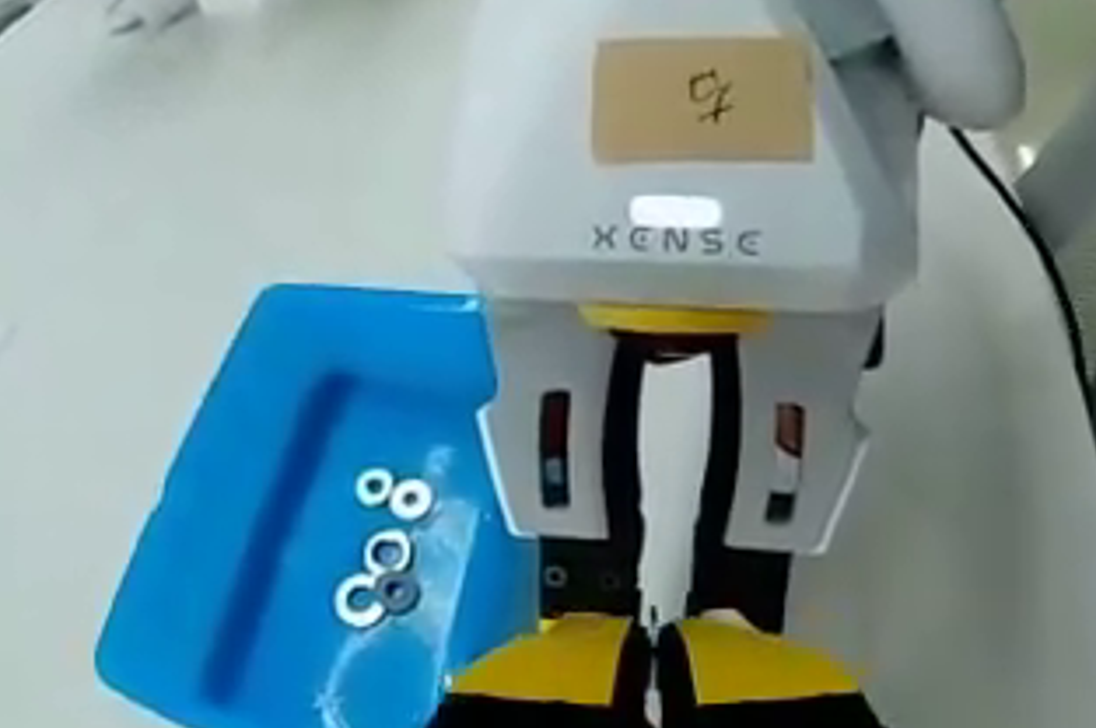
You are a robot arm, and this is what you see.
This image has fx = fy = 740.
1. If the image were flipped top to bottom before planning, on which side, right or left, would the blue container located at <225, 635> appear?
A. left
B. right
A.
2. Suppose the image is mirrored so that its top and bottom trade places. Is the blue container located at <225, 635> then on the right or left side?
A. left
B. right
A.
